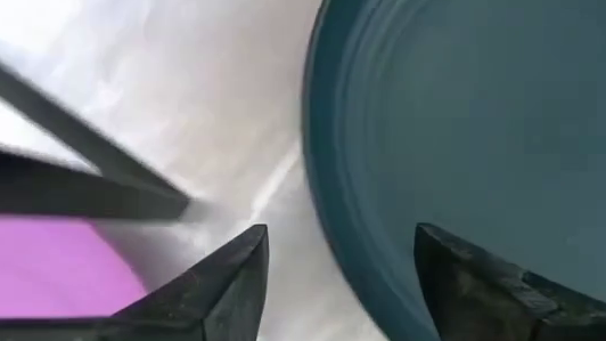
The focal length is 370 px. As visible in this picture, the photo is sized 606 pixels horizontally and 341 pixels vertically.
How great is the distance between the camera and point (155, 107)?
0.456ft

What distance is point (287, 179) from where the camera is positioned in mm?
135

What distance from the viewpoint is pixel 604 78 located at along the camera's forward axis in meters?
0.143

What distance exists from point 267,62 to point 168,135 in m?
0.046

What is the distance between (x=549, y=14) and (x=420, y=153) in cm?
7.8

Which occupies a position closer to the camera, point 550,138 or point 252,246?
point 252,246

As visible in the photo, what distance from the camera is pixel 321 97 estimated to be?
141 millimetres

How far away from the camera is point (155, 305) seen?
61 millimetres

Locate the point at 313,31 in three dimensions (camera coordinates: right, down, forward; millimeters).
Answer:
(4, -54, 144)

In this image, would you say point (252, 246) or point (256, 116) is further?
point (256, 116)

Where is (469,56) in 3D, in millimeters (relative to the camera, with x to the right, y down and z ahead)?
(66, -45, 144)

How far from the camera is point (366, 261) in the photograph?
0.443 ft

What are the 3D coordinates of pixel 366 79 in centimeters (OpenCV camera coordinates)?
(2.4, -3.5, 14.3)

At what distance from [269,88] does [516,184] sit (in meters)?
0.101

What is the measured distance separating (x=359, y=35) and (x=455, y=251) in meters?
0.095

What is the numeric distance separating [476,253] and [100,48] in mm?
148

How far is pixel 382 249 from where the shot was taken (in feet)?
0.447

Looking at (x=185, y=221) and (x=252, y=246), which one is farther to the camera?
(x=185, y=221)

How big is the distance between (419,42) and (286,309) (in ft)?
0.371

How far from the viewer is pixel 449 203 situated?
138 millimetres

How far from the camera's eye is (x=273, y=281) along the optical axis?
0.431 feet
